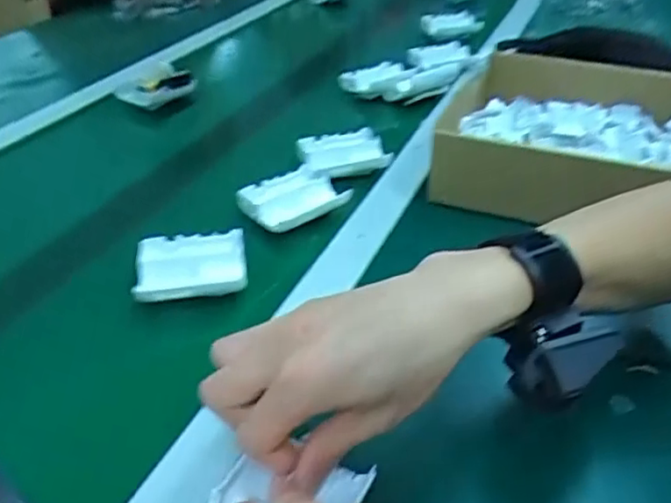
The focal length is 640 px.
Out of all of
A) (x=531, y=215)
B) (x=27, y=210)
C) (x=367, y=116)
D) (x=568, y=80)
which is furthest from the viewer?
(x=27, y=210)

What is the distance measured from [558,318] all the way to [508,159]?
218mm

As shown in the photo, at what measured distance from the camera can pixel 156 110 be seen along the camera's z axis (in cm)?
77.7

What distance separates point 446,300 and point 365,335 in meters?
0.045

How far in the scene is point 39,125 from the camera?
2.686 feet

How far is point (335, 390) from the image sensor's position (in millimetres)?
294

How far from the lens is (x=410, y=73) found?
30.25 inches

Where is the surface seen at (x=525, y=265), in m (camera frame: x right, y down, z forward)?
(0.098, 0.007, 0.329)

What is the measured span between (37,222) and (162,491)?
738mm

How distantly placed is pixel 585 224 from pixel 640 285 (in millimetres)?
49

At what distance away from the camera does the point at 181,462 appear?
36.1 centimetres

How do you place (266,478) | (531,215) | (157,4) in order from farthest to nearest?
1. (157,4)
2. (531,215)
3. (266,478)

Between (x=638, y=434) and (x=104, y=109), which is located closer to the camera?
(x=638, y=434)

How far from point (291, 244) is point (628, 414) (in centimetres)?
28.6

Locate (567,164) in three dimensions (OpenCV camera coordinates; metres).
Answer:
(0.189, -0.071, 0.524)

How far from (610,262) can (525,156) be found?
0.176 m

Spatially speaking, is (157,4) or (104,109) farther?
(157,4)

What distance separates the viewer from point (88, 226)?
618 mm

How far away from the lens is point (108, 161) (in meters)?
0.858

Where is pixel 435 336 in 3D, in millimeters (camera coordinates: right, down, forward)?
(47, 40, 301)

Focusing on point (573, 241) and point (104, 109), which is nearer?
point (573, 241)

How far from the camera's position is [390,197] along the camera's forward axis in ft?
1.956

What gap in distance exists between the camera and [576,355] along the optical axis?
1.067 ft
